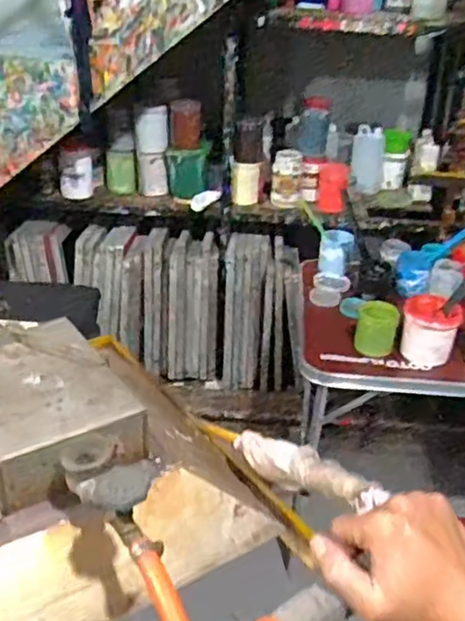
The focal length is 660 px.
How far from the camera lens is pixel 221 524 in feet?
2.213

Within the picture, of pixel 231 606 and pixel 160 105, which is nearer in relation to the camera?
pixel 231 606

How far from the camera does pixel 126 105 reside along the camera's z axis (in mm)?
1947

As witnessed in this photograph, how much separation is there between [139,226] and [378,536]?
5.771 feet

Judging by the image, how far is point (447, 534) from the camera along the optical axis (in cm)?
46.7

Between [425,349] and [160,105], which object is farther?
[160,105]

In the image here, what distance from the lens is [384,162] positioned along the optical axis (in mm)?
2196

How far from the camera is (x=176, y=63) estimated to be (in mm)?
1868

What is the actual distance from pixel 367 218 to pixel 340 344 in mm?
525

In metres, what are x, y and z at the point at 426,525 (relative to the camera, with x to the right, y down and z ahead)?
(0.138, 0.153, 0.465)

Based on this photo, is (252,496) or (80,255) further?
(80,255)

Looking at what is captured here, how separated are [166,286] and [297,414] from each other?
2.040 feet

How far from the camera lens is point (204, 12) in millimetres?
1617

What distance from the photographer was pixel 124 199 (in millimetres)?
2095

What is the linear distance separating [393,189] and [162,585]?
1914 mm

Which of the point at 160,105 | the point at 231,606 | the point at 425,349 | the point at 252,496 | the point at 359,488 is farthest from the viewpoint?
the point at 160,105

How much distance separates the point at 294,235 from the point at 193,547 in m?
1.592

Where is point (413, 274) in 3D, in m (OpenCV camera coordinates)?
(0.475, -0.095, 1.721)

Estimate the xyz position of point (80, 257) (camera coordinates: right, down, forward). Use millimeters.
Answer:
(-482, -168, 2140)

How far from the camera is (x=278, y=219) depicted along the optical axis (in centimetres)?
211.1

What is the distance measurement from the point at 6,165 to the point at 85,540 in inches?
58.07

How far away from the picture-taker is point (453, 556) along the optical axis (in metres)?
0.458

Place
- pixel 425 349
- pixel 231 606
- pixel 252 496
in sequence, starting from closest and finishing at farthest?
pixel 252 496
pixel 231 606
pixel 425 349
